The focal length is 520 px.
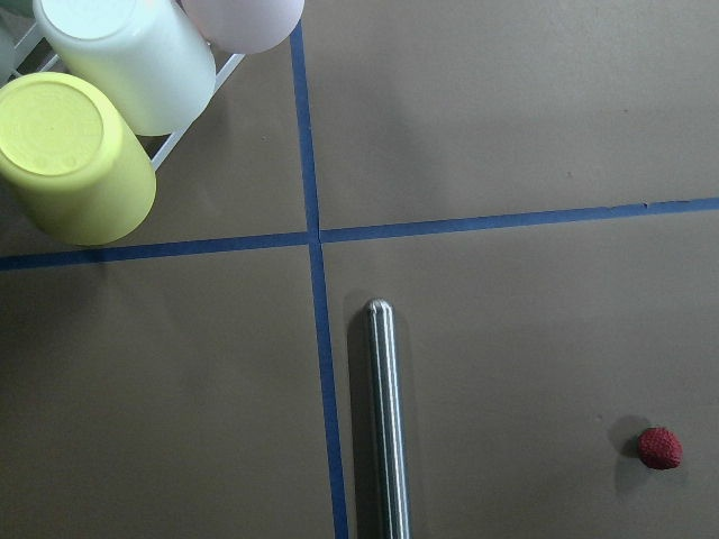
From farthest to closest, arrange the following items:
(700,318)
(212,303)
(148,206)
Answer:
(700,318) > (212,303) > (148,206)

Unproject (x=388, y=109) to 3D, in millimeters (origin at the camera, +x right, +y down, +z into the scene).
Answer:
(21, -126, 402)

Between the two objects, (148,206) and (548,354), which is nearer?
(148,206)

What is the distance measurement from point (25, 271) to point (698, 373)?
0.51 m

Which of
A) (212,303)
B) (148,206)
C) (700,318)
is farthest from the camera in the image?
(700,318)

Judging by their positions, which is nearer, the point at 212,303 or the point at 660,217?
the point at 212,303

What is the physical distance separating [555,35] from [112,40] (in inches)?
13.15

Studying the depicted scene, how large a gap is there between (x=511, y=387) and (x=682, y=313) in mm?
150

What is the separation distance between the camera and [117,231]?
295 millimetres

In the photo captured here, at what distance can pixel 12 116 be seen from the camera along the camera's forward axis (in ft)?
0.73

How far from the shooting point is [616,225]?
411mm

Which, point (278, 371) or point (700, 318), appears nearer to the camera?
point (278, 371)

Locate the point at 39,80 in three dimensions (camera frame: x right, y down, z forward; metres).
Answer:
(-0.140, -0.084, 0.228)

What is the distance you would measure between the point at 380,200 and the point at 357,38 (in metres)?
0.13

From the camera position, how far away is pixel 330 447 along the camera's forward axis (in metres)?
0.38

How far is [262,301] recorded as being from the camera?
38.6cm

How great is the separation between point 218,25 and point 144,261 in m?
0.17

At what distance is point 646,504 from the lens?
399 millimetres

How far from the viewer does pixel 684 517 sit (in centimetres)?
40.1

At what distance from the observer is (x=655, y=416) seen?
1.324 feet

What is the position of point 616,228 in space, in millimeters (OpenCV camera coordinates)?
(201, -35, 411)

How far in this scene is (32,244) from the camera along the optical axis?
37.4cm

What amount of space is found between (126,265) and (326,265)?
14.5 cm
